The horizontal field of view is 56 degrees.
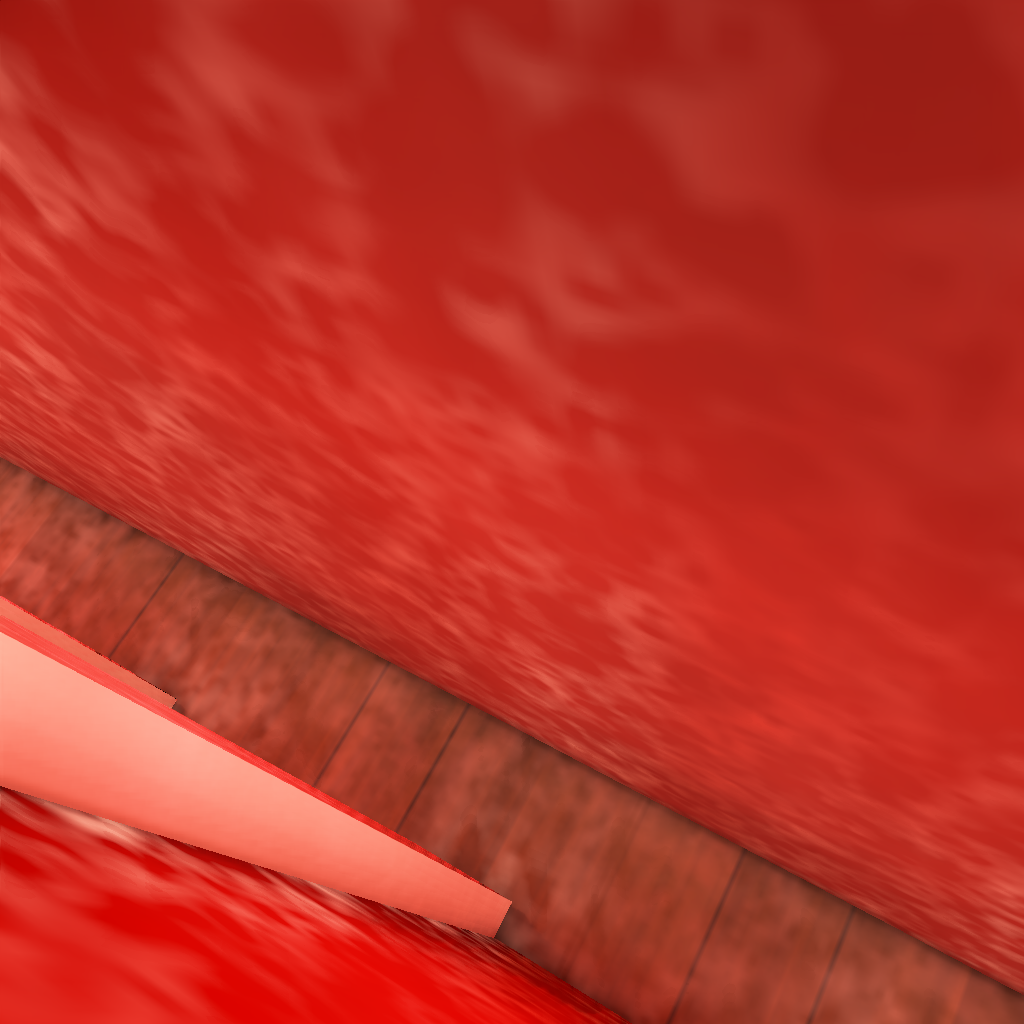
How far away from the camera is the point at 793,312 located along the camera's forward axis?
27.1 cm

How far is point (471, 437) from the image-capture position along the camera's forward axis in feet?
1.553

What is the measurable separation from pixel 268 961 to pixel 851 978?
942mm

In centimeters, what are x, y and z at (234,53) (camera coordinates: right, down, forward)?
(-8.8, -14.5, 30.2)

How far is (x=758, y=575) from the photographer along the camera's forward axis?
17.28 inches

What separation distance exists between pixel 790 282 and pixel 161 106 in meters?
0.241

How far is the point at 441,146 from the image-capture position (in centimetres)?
28.9

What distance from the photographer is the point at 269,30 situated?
0.283 m

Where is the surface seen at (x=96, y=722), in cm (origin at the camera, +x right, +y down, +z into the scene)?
(-15.9, 8.1, 36.6)

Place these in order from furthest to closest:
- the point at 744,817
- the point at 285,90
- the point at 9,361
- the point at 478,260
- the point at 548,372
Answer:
the point at 744,817
the point at 9,361
the point at 548,372
the point at 478,260
the point at 285,90

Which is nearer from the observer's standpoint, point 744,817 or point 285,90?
point 285,90

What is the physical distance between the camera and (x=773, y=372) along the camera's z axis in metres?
0.300

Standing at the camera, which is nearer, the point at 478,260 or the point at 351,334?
the point at 478,260

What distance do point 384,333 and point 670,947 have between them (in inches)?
36.25

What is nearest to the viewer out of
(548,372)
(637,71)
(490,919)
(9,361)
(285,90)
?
(637,71)

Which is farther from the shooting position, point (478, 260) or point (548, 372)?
point (548, 372)

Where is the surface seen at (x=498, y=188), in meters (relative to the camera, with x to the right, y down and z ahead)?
(-0.004, -0.099, 0.292)

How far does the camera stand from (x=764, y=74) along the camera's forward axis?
0.209 m

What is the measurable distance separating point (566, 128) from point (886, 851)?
0.706m

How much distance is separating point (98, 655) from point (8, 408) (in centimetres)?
31.2

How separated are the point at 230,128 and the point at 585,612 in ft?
1.263

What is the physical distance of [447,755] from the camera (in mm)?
1245

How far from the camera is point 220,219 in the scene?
0.408 metres
